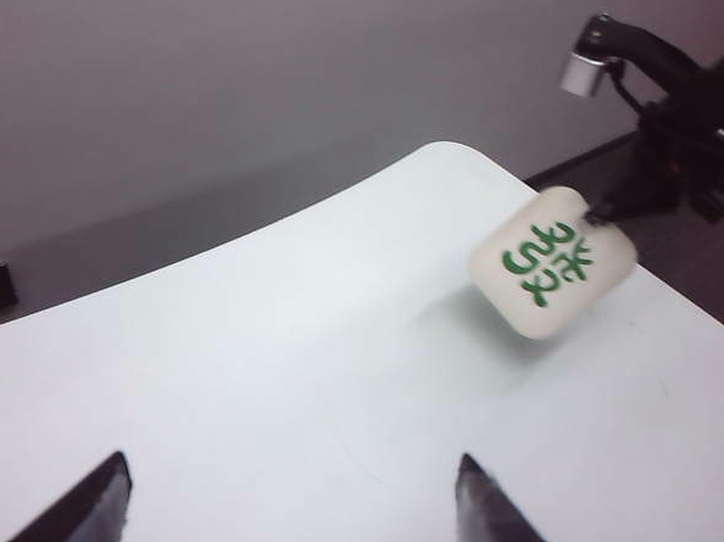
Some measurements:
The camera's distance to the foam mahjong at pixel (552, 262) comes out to 39 centimeters.
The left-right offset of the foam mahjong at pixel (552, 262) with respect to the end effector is 15 centimeters right.
